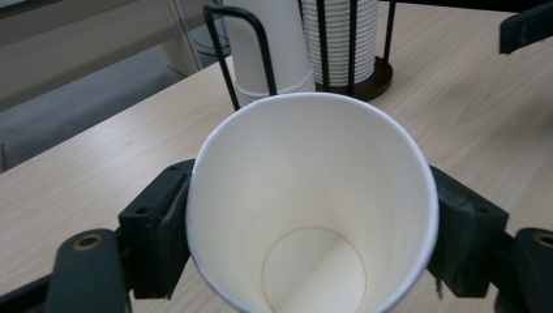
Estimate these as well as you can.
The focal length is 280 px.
Query: Which one's nearer, pixel (158, 119) or pixel (492, 101)?
Result: pixel (492, 101)
Query: Which one's nearer, pixel (132, 146) or pixel (508, 138)?
Result: pixel (508, 138)
Query: Which one's nearer, pixel (154, 290) or pixel (191, 146)?
Result: pixel (154, 290)
Query: Tell me the distance from the viewpoint to pixel (342, 17). In m, please. Round it.
Result: 0.26m
Query: Distance from pixel (342, 17) to pixel (158, 119), in m? Round it.
Result: 0.24m
Query: What's the straight distance from pixel (191, 146) over to pixel (492, 101), in m? Round it.
Result: 0.30m
Query: If you stretched a string from pixel (154, 290) straight to pixel (132, 146), how long would it be, in m? Round it.
Result: 0.28m
